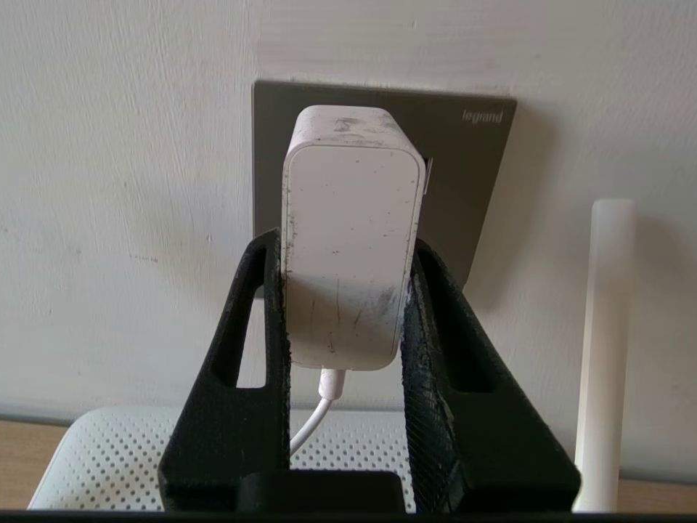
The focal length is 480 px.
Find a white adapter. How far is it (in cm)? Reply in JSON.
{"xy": [353, 176], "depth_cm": 9.9}
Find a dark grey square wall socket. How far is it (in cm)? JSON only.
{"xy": [454, 124], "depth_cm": 16.7}
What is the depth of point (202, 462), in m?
0.07
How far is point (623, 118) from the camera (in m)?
0.17
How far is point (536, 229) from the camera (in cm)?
19.3
